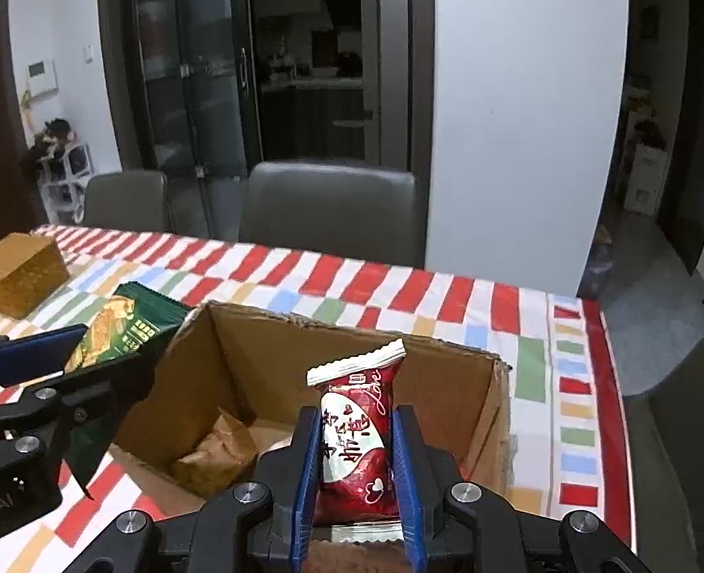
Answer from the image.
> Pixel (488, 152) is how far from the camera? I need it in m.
1.162
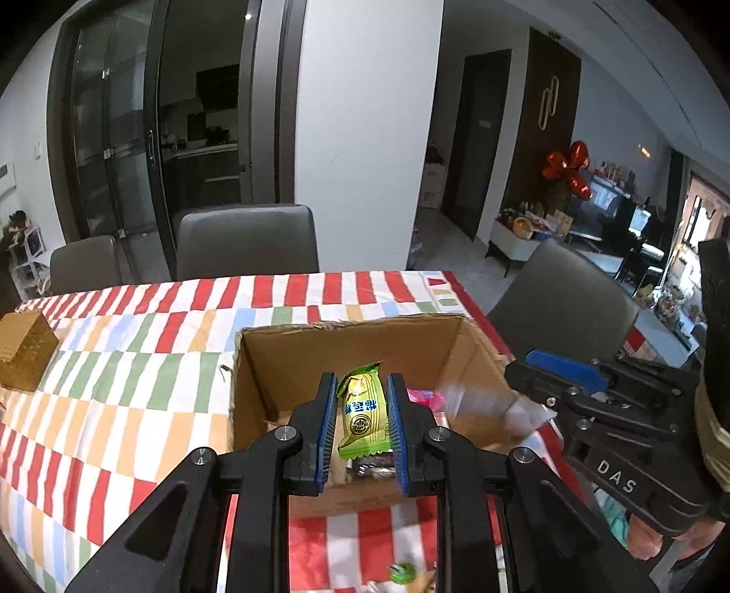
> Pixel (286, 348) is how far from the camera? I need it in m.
0.256
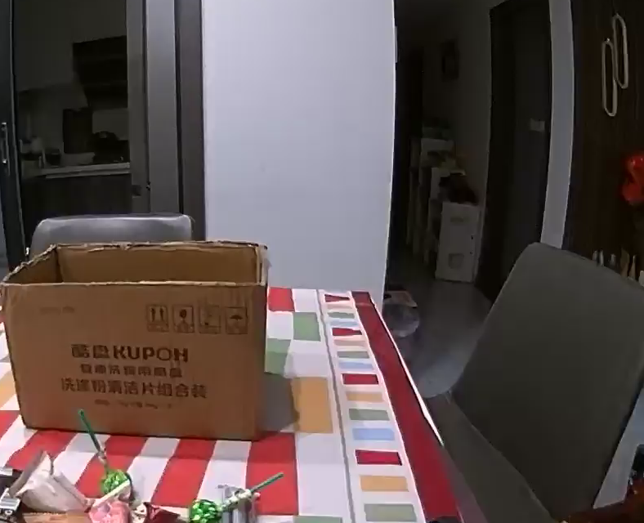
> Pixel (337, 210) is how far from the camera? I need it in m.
1.610
